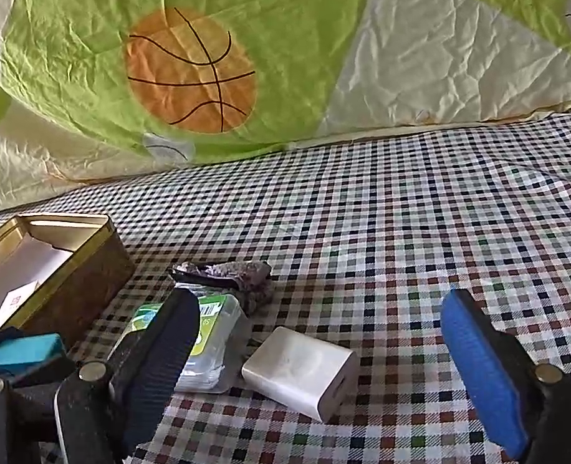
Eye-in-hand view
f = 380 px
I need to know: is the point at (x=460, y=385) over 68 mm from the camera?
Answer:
Yes.
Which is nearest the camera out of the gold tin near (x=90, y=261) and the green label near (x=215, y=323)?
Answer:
green label
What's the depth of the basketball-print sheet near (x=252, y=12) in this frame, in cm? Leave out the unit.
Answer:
35.2
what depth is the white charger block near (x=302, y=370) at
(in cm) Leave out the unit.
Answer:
17.3
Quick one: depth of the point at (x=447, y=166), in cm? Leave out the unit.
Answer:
34.4
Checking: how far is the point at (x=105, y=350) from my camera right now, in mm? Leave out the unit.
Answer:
238
